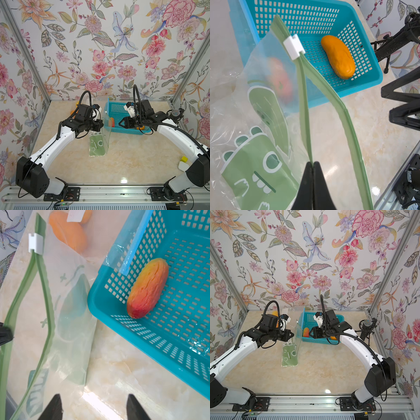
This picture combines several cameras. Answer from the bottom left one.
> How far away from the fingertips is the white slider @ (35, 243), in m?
0.139
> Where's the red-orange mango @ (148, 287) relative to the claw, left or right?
right
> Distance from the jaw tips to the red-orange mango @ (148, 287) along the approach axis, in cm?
19.1
